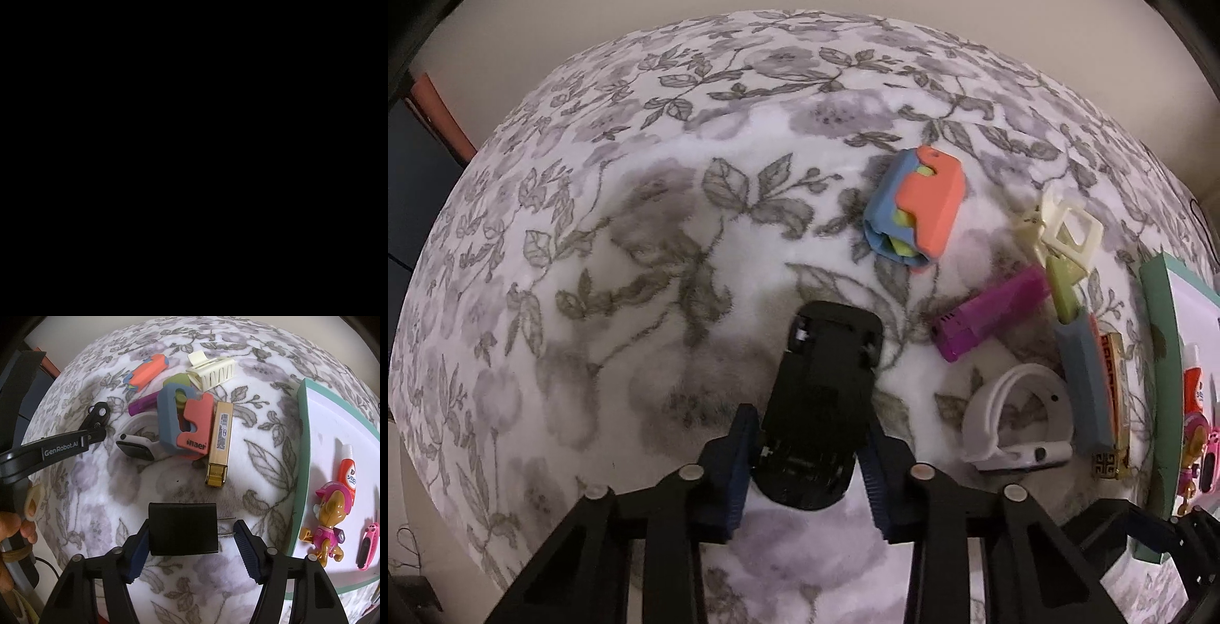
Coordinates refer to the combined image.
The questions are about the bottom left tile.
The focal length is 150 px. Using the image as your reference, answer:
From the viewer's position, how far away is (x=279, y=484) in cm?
12.0

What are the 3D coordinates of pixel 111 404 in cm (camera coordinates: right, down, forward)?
(-11.6, -10.1, 18.5)

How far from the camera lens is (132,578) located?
6.0 cm

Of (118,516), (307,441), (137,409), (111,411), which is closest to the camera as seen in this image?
(307,441)

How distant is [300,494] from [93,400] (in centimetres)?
31.9

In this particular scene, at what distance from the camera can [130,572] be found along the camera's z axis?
2.30 inches

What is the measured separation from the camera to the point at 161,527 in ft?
0.322

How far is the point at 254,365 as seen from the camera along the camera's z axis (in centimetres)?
16.0

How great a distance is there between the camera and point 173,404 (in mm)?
118

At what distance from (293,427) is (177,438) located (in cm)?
12.7

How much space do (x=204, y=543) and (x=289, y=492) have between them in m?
0.093

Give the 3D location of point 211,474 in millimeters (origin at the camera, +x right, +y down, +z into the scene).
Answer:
(17, 4, 116)

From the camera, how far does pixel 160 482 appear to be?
5.51 inches

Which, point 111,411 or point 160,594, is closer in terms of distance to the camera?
point 160,594

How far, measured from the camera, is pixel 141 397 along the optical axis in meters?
0.175

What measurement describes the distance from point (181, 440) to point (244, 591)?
151 millimetres

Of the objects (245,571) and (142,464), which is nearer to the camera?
(245,571)
